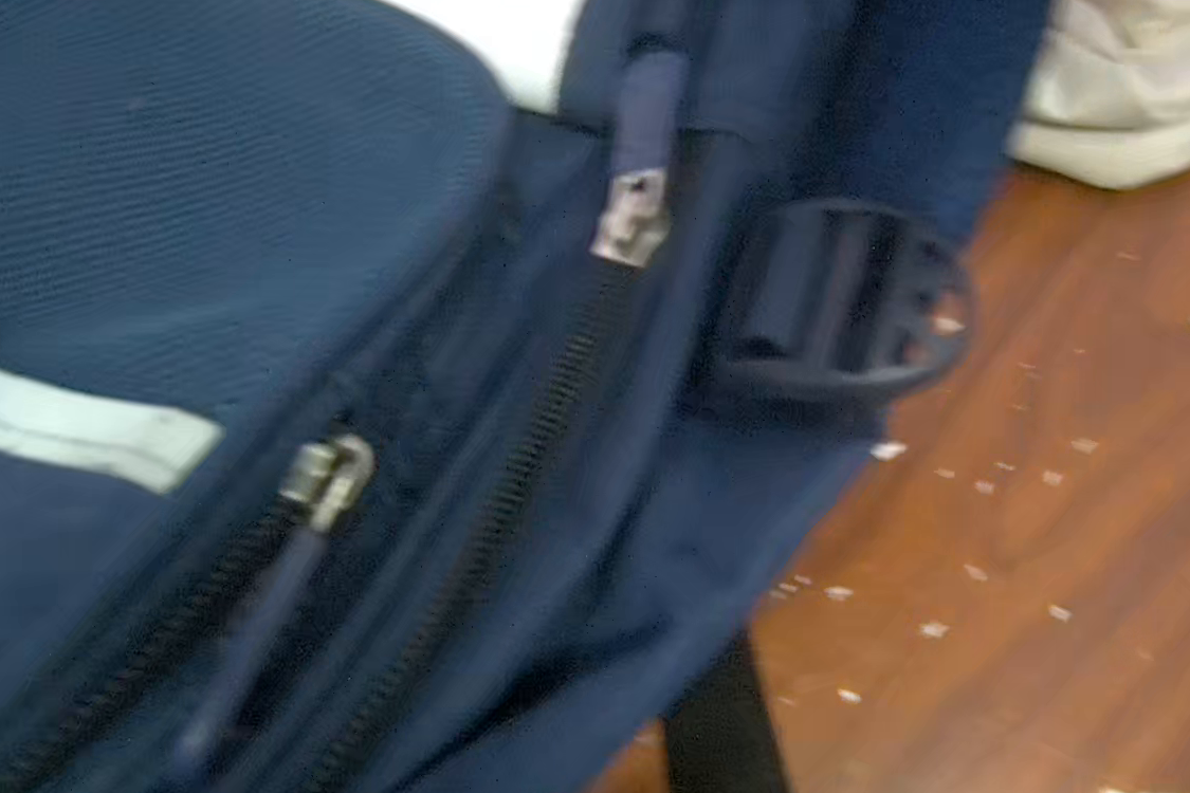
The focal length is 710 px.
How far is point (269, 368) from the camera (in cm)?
10.5
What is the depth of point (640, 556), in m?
0.13
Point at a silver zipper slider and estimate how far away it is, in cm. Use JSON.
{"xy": [637, 219], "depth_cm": 13.0}
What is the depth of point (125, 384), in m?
0.11
